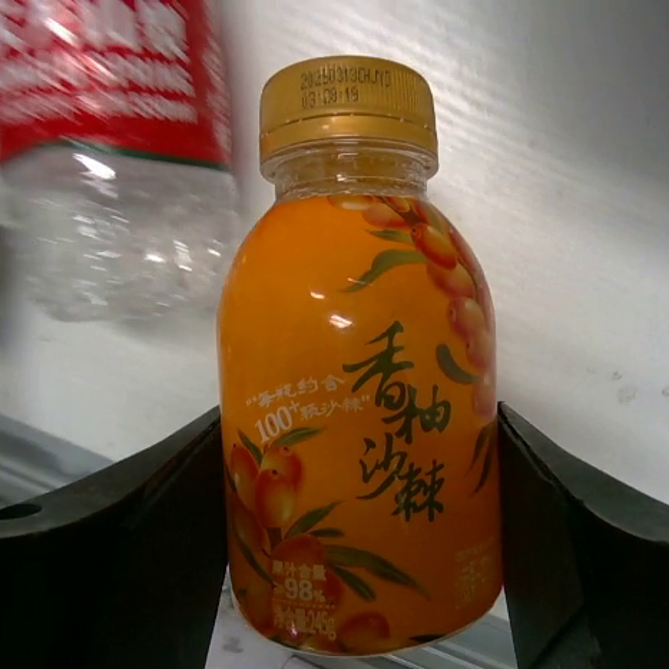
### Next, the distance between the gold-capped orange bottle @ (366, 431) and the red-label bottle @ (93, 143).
around 10.0 centimeters

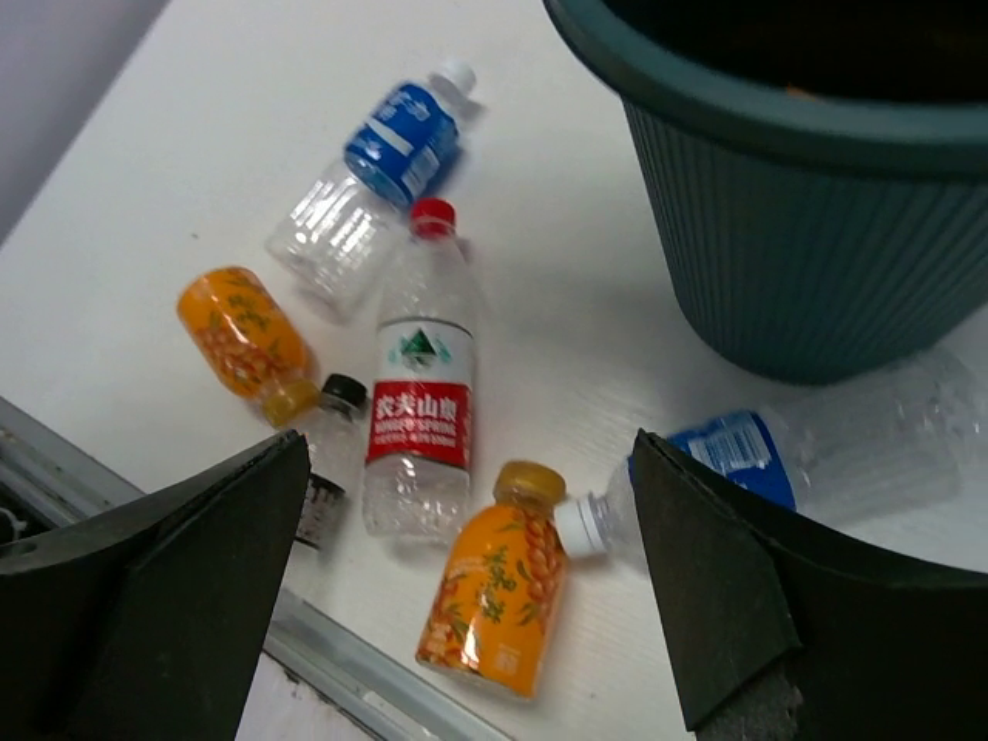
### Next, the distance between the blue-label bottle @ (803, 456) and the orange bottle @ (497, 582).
around 18.3 centimeters

